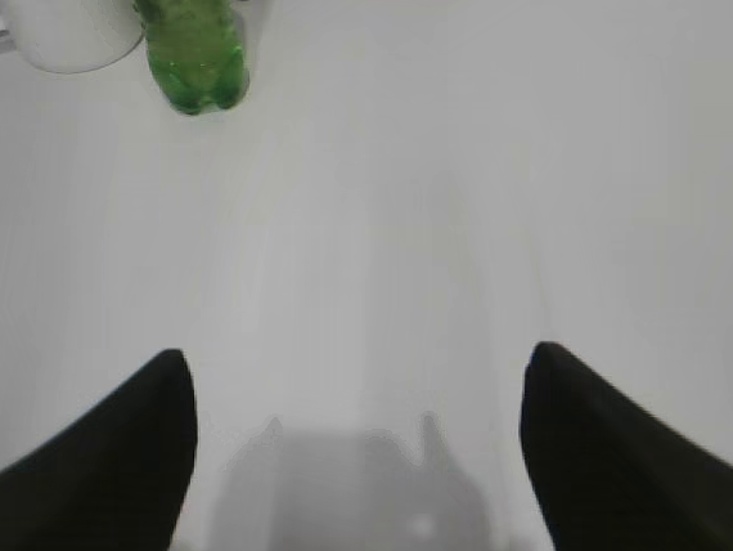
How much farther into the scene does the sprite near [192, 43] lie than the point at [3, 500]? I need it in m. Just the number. 0.288
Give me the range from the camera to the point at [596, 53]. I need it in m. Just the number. 0.423
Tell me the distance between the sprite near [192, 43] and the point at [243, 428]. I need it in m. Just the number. 0.220
